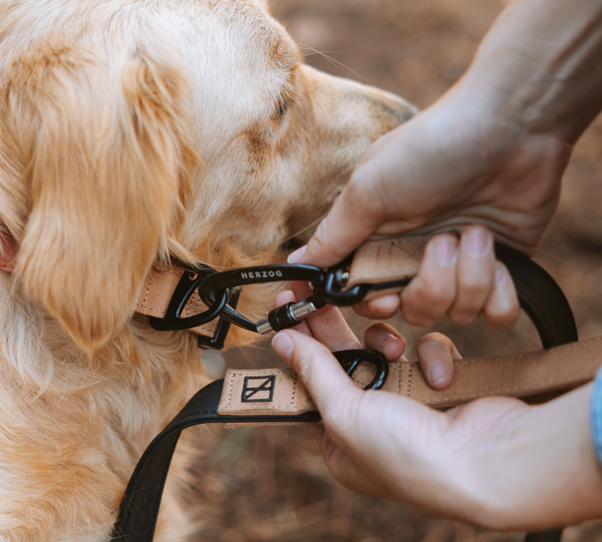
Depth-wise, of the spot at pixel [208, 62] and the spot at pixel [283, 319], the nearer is the spot at pixel [283, 319].
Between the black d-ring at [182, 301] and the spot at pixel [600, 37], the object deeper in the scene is the black d-ring at [182, 301].
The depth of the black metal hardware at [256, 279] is 11.6 inches.
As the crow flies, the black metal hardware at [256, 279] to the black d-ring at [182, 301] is 2.2 inches.
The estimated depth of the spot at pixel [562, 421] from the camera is 9.0 inches.
